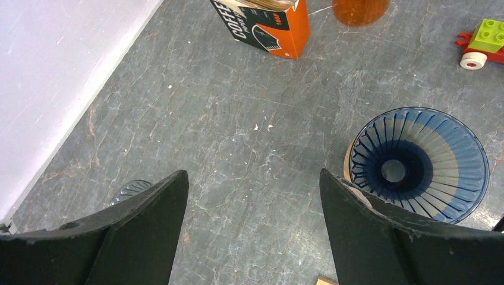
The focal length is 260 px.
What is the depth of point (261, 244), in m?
0.414
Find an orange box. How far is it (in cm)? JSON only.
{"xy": [271, 29], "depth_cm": 37.5}
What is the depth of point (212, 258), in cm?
43.2
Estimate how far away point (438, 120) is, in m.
0.200
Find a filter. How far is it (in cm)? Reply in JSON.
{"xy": [417, 160], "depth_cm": 24.8}
